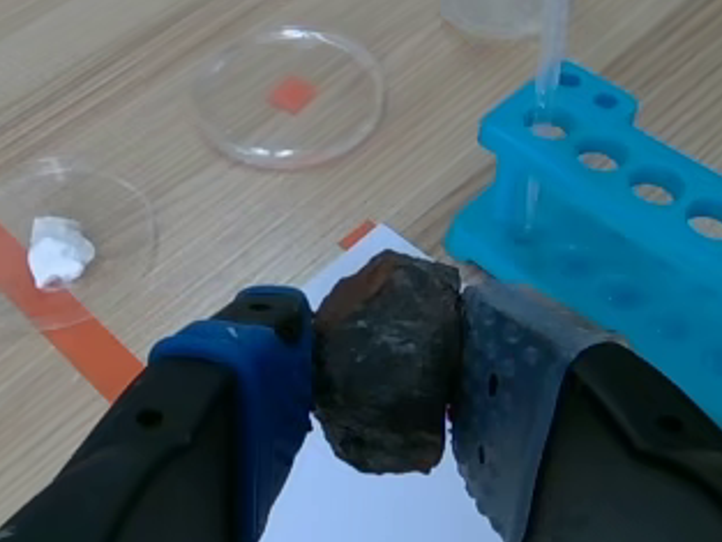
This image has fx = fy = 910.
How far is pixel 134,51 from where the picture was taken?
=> Roughly 0.463 metres from the viewpoint.
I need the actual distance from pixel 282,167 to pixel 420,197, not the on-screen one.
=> I get 0.064 metres.
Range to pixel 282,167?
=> 0.411 metres or so.
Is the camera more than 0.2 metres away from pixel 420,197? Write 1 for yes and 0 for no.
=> 1
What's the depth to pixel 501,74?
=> That's 0.450 metres.
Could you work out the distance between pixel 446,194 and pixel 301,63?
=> It's about 0.110 metres.
